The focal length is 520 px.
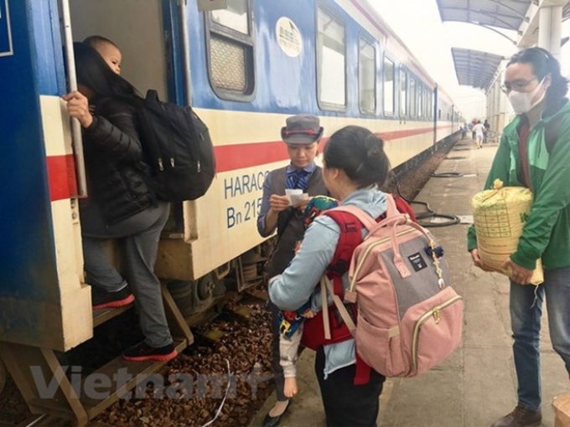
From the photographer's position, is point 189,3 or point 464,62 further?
point 464,62

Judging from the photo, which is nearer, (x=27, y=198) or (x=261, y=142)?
(x=27, y=198)

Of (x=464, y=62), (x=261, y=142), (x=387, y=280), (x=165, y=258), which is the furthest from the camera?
(x=464, y=62)

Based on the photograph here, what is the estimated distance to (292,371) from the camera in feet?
6.20

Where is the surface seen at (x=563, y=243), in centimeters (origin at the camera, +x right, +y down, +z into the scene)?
(120, 13, 227)

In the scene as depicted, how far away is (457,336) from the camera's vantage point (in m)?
1.76

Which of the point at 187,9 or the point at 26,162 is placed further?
the point at 187,9

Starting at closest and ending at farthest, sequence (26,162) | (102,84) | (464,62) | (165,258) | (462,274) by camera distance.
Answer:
(26,162), (102,84), (165,258), (462,274), (464,62)

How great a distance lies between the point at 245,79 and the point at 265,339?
2030 mm

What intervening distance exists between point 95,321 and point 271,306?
0.90 metres

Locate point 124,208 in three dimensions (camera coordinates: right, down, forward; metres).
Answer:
(-0.82, -0.03, 2.70)

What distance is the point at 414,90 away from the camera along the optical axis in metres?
13.6

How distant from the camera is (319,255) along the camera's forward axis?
1656 mm

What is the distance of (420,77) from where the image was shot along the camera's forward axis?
1505cm

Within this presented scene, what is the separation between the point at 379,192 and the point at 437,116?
72.2 ft

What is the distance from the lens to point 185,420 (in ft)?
10.1

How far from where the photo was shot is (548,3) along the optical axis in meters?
13.1

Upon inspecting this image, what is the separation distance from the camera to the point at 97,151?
8.65ft

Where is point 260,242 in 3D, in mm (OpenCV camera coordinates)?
(-190, 222, 4027)

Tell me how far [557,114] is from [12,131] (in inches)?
90.0

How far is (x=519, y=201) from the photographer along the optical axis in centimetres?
234

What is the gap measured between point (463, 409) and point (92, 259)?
214cm

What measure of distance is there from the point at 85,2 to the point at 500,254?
2.81 metres
